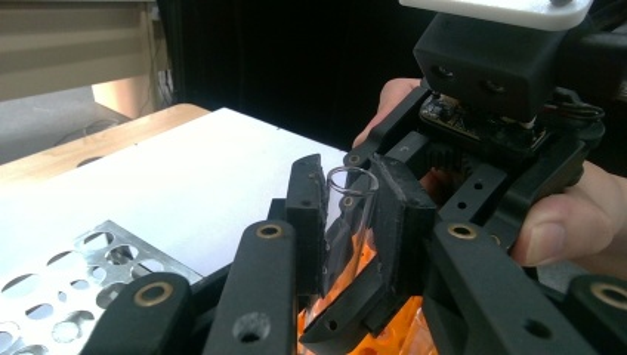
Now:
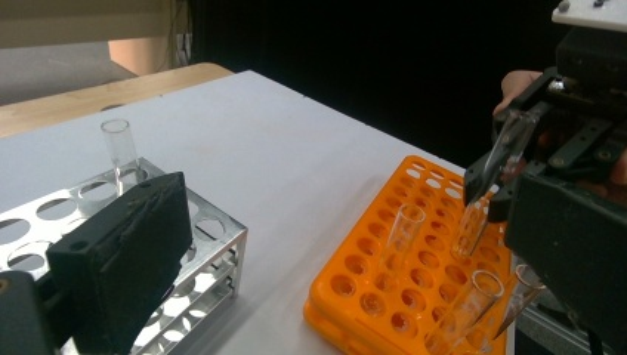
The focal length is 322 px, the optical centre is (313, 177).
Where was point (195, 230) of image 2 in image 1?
hidden
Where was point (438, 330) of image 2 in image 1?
out of view
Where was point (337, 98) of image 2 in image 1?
[319, 119]
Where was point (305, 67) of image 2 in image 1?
[284, 92]
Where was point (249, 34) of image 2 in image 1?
[227, 66]
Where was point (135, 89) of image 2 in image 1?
[111, 139]
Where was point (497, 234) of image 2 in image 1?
hidden
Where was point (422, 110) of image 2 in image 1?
hidden
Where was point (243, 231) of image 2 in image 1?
hidden
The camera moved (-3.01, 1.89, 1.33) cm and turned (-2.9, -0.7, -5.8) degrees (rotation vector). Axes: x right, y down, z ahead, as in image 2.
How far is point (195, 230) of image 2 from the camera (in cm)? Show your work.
In image 1: hidden, so can't triangulate
Estimated depth ≈ 19.3 cm
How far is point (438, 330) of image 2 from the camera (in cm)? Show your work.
In image 1: out of view, so can't triangulate
Estimated depth ≈ 18.9 cm
